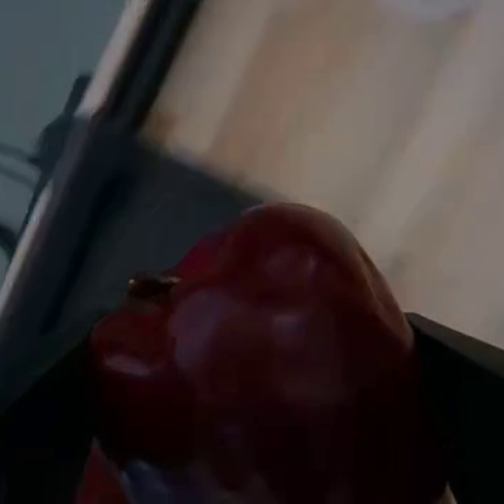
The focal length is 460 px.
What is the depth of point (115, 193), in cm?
25.5
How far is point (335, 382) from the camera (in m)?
0.08
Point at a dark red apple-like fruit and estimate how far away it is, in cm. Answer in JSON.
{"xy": [254, 347], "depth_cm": 8.0}
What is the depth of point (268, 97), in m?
0.24
